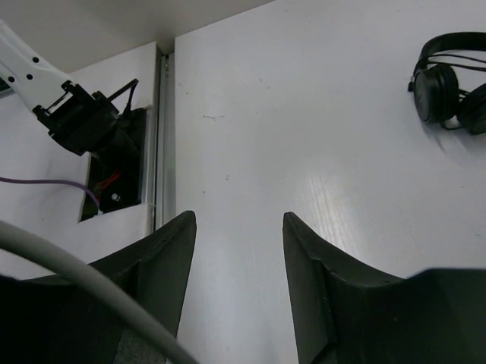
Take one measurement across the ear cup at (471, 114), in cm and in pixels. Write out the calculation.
True size: about 4.8 cm
Opposite edges: (471, 92), (471, 133)
Size in pixels = 133 - 92 = 41 px
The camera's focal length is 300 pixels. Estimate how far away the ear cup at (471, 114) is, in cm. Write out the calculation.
Distance = focal length * true size / size in pixels = 300 * 4.8 / 41 = 35.1 cm
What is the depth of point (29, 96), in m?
0.356
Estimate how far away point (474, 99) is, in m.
0.325
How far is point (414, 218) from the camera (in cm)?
33.6
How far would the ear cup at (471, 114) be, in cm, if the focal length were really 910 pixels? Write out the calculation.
Distance = focal length * true size / size in pixels = 910 * 4.8 / 41 = 106.5 cm
